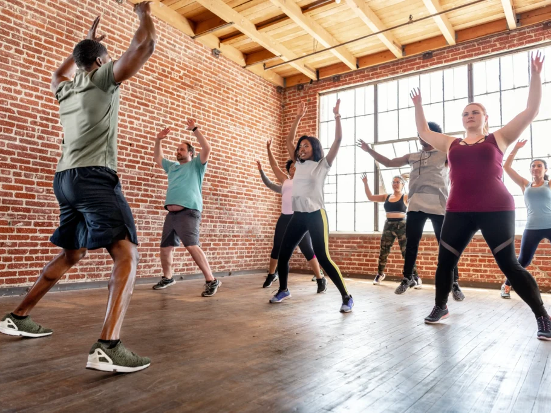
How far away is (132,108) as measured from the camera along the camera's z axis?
537 cm

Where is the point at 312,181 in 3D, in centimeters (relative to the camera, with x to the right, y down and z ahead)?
(31, -21, 342)

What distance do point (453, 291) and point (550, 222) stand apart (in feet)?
3.67

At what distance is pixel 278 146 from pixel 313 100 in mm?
1142

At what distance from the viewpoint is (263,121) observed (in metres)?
7.88

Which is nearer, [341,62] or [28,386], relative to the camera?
[28,386]

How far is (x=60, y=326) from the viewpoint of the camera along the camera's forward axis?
8.23ft

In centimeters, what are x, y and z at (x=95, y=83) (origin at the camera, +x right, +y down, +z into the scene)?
(-84, -58, 187)

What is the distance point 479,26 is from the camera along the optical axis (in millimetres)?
6453

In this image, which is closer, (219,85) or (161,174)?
(161,174)

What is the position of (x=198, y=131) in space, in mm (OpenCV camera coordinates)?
(-737, -713, 3828)

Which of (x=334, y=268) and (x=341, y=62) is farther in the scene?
(x=341, y=62)

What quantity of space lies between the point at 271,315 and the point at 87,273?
2.71m

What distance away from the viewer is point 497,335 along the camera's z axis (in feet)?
8.34

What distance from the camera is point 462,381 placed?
5.42ft

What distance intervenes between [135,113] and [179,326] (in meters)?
3.69

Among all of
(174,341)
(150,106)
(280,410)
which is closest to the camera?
(280,410)

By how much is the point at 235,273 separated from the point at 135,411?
558cm

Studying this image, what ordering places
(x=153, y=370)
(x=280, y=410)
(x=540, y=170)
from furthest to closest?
(x=540, y=170)
(x=153, y=370)
(x=280, y=410)

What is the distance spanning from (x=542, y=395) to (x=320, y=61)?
7.18 meters

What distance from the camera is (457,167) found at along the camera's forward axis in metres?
2.66

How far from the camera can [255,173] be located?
7.53 m

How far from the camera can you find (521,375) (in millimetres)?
1751
